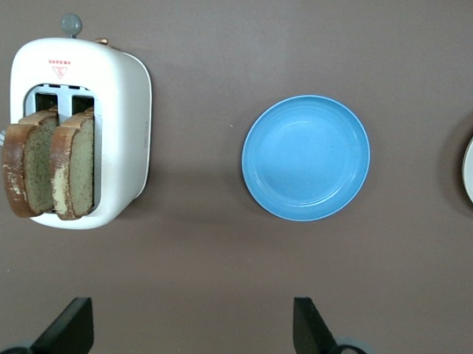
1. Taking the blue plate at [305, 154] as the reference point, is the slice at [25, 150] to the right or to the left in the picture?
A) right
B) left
B)
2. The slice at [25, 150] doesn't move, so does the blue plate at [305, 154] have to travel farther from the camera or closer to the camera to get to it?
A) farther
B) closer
B)
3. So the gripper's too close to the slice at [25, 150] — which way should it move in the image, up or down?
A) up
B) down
B)
